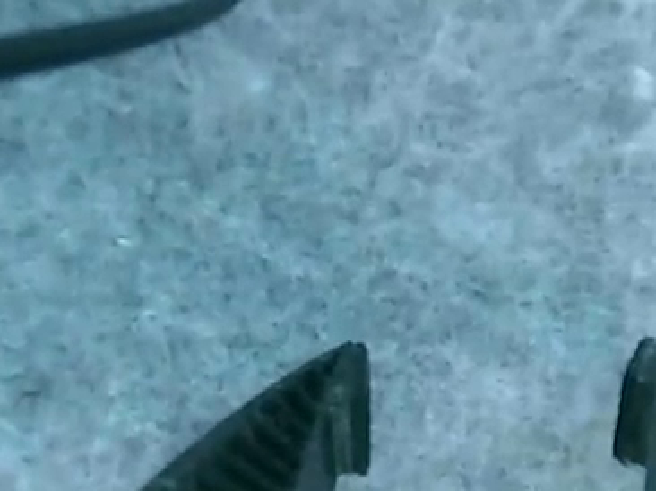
Measured from the camera, the point at <386, 422> is 12.4 centimetres away.
Going straight from the point at <391, 402> to the point at <547, 341> covers 2.5 centimetres.
A straight line from the point at <386, 422> to the point at <366, 452> would be 0.6 centimetres long.
The point at <15, 264> lies at roughly 12.7 centimetres from the camera.
The point at <151, 60> and the point at <51, 178> sit about 2.3 centimetres from each other.
Looking through the camera, the point at <547, 341> is about 12.0 centimetres away.
From where the picture was taken, the point at <151, 60> is about 12.1 centimetres away.
